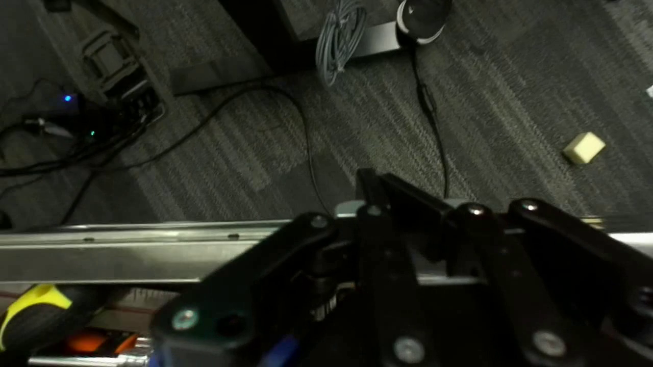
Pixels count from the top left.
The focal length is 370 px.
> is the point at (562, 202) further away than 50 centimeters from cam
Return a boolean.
True
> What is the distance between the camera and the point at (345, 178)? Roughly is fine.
About 110 centimeters.
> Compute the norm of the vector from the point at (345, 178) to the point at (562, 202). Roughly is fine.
About 60 centimeters.
